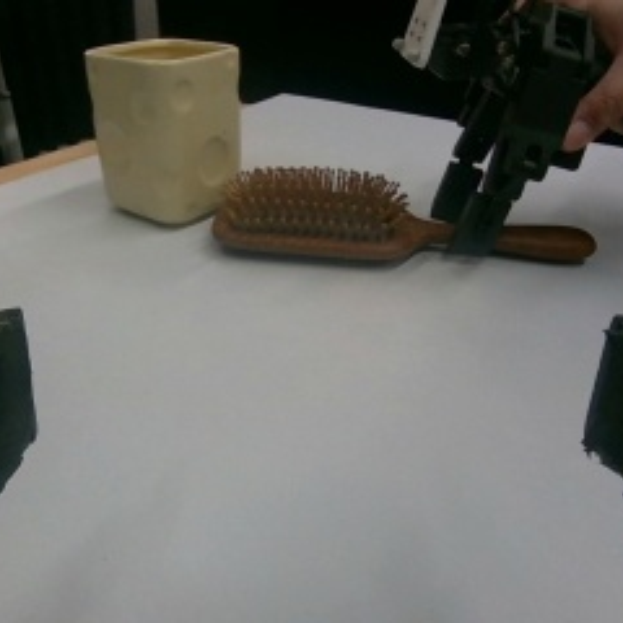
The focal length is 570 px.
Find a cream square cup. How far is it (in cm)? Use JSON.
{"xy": [162, 81], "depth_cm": 33.8}
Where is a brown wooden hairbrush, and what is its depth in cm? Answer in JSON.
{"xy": [297, 211], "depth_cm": 34.2}
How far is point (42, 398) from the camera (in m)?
0.25
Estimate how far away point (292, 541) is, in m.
0.19
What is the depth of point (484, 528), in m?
0.20
